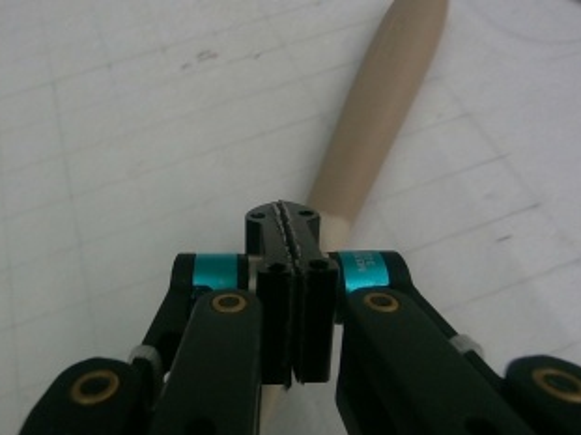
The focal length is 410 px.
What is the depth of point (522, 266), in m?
0.119
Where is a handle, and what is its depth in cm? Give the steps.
Pixel: (383, 103)
Endpoints: (343, 106), (398, 130)
Apparent size = √((398 - 343)² + (130 - 106)²) = 60 px
Physical size ≈ 2.1 cm
Depth = focal length · physical size / apparent size = 410 · 2.1 / 60 = 14.3 cm
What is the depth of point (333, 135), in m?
0.142
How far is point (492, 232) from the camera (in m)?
0.124
